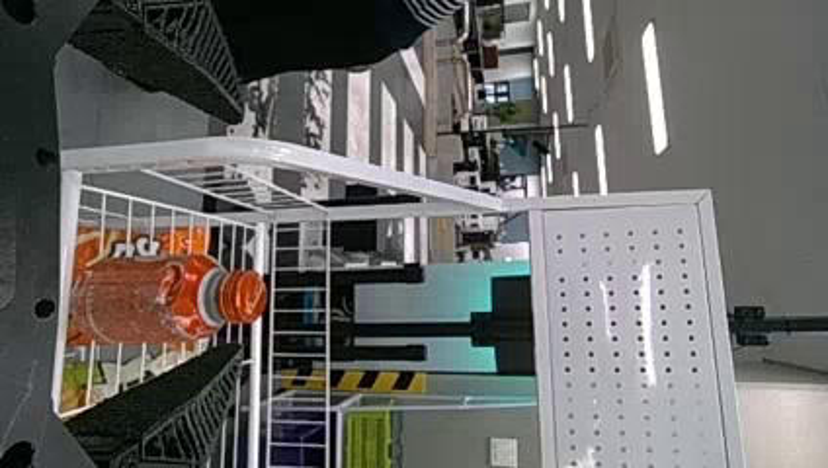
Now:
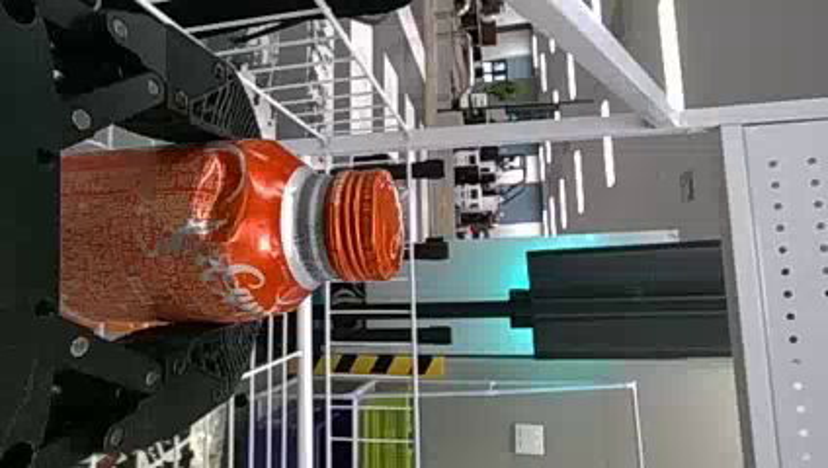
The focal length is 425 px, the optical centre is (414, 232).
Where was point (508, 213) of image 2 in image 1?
[511, 232]
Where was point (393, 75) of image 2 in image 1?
[391, 102]
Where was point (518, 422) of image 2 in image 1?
[493, 436]
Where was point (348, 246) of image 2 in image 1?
[226, 308]
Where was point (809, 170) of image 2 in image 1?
[580, 242]
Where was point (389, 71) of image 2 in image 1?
[387, 99]
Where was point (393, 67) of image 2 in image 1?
[391, 95]
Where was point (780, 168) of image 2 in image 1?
[563, 240]
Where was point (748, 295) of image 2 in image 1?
[540, 325]
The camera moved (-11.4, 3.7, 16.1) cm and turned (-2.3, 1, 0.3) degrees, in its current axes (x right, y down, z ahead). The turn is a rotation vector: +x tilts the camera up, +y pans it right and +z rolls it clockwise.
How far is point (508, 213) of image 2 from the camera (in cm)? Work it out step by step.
Match in image 1: (511, 232)
Lens distortion: small
Without the rotation = (511, 232) rotated by (2.3, -1, -0.3) degrees = (503, 214)
Shift in x = 503 - 508 = -5 px, too small to triangulate
Depth by eye ≈ 828.3 cm
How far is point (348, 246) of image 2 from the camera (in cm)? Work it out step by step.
Match in image 1: (226, 308)
Lens distortion: small
Without the rotation = (226, 308) rotated by (2.3, -1, -0.3) degrees = (219, 292)
Shift in x = 219 - 348 = -129 px
Pixels from centre = 219 - 414 = -195 px
Depth = (focal length · move right - pixels from centre · move ahead) / shift = (425 · (-11.4) - (-195) · 16.1) / (-129) = (-4845 - (-3139.5)) / (-129) = -1705.5 / (-129) = 13.2 cm
